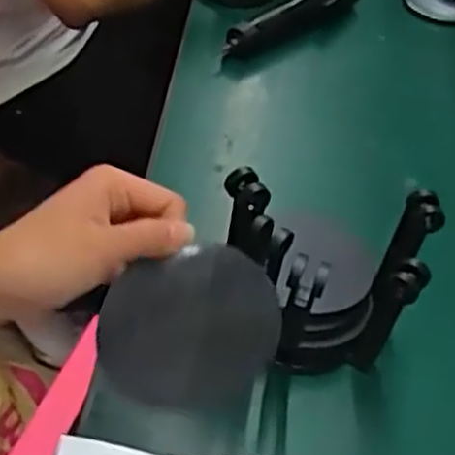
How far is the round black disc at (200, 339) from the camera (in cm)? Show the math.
Edges: (96, 330), (281, 329)
Actual span ≈ 9.7 cm
Apparent span = sqrt((281 - 96)^2 + (330 - 329)^2) = 185 px
Focal length ≈ 750 px
Depth = focal length * actual span / apparent span = 750 * 9.7 / 185 = 39.3 cm
